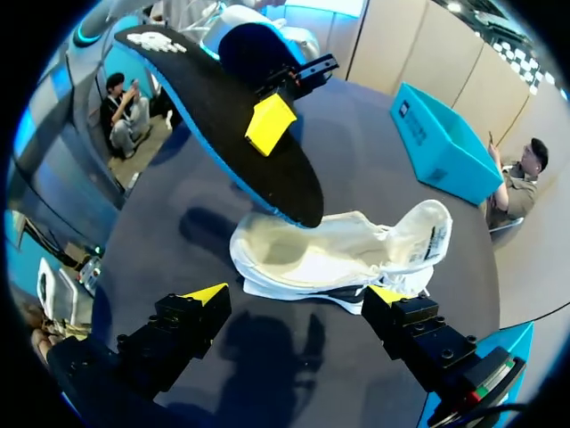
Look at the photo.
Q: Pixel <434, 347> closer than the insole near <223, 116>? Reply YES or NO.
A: YES
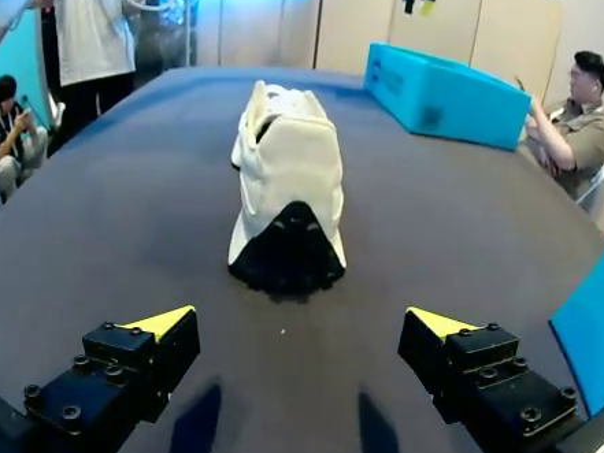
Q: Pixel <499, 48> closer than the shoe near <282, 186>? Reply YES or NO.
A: NO
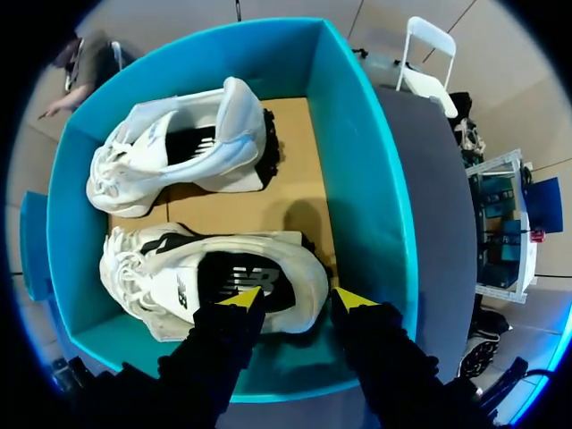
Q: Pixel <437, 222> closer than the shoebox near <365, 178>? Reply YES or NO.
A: NO
